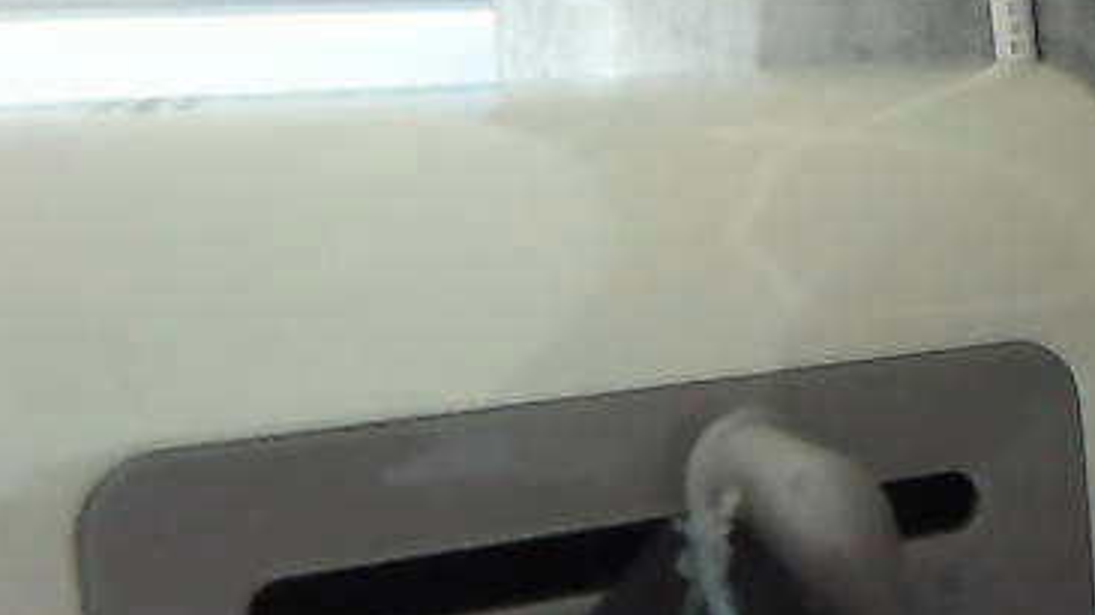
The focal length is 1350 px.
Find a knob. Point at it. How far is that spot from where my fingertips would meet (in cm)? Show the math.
Where the fingertips would meet: at (727, 550), depth ≈ 13.4 cm
Knob: at (784, 478), depth ≈ 15.2 cm
Ahead = object depth − fingertip depth = 15.2 − 13.4 = 1.8 cm
Right of the fingertips ≈ 0.6 cm
Down from the fingertips ≈ -0.5 cm
Straight-line distance = √(ahead² + right² + down²) = √(1.8² + 0.6² + (-0.5)²) = 2.0 cm
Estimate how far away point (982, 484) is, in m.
0.176
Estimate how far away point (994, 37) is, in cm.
28.6
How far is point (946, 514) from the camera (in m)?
0.175
